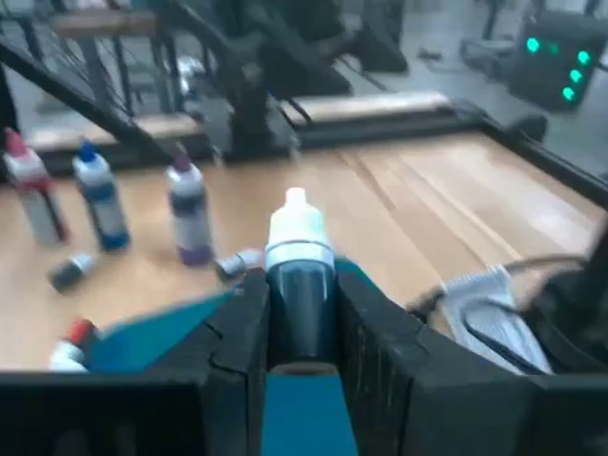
What's nearer the camera in this picture, the spot at (466, 384) or the white cap seen at (297, 226)?
spot at (466, 384)

From this vantage point, how far off is the spot at (217, 250)? Answer in cm.
41.5

What depth does the camera see the spot at (530, 283) at? Answer in cm.
39.5

Report the depth value at the spot at (540, 332). Answer in cm.
32.6

What is the Euclidean distance between the white cap seen at (297, 226) and the spot at (540, 332)? Answer in cm.
29.5

camera to the spot at (6, 354) distance pls
Answer in cm.
30.1

